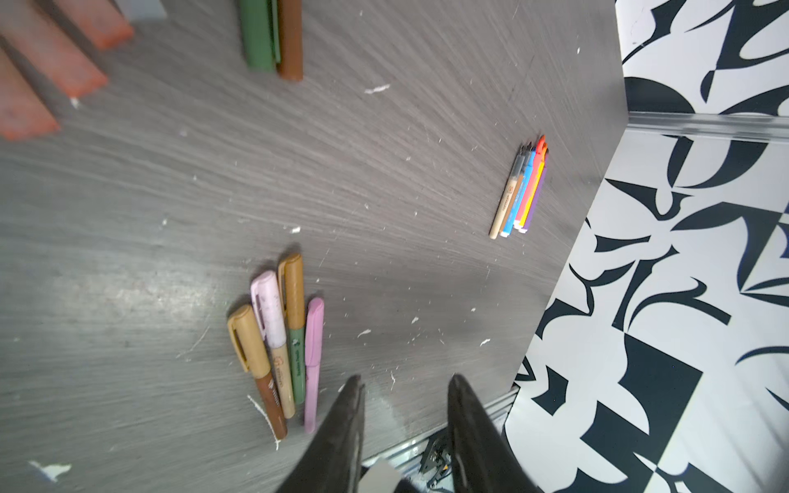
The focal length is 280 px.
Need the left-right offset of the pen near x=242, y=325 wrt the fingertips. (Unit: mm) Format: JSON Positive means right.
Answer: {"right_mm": -108}
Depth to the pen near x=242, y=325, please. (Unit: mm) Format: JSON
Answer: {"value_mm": 187}
